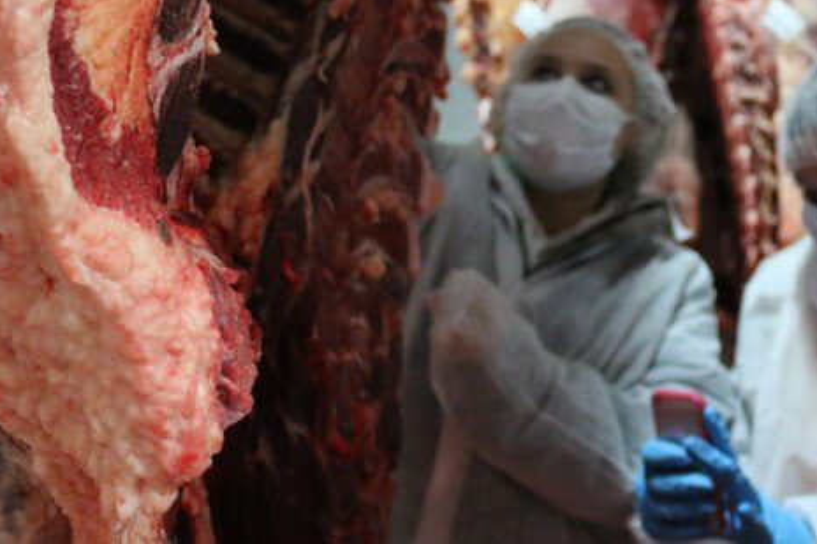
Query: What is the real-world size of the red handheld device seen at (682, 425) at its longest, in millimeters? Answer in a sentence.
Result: Judging from the image, the red handheld device seen at (682, 425) is about 155 mm long.
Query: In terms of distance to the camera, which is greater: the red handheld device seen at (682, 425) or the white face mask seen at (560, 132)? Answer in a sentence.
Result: Checking the red handheld device seen at (682, 425) against the white face mask seen at (560, 132), the farther from the camera turns out to be the white face mask.
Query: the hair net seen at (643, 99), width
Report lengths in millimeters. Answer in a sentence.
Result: Side to side, the width of the hair net seen at (643, 99) is about 213 mm.
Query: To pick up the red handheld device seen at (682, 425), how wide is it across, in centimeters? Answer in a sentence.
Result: The red handheld device seen at (682, 425) has a width of 5.1 cm.
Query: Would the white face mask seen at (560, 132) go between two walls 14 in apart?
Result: Yes.
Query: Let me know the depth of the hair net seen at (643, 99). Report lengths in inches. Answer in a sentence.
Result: In camera coordinates, the hair net seen at (643, 99) has a depth of 122.5 in.
